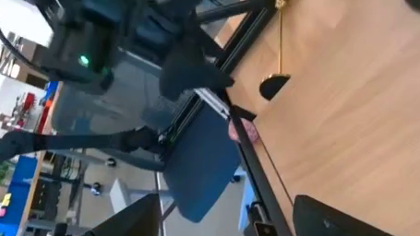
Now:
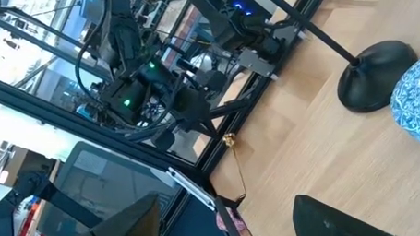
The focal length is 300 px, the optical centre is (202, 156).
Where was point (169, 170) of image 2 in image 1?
hidden
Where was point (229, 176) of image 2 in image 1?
[246, 83]
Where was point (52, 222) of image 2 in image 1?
[66, 120]
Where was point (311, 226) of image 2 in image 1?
on the gripper
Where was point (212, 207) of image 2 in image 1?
[225, 116]
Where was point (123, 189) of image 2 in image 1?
[134, 90]
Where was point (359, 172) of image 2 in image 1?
[408, 89]
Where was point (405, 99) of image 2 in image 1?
out of view
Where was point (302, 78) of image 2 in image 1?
out of view
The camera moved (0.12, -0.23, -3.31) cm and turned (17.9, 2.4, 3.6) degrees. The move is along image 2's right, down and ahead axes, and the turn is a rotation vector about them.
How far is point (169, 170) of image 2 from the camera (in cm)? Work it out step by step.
Match in image 1: hidden, so can't triangulate
Estimated depth: about 74.0 cm
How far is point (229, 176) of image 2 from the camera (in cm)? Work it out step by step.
Match in image 1: (246, 83)
Lens distortion: small
Without the rotation = (246, 83) rotated by (-17.9, -2.4, -3.6) degrees = (231, 176)
Disparity in x = 231 - 229 = 2 px, too small to triangulate
Estimated depth: about 70.3 cm
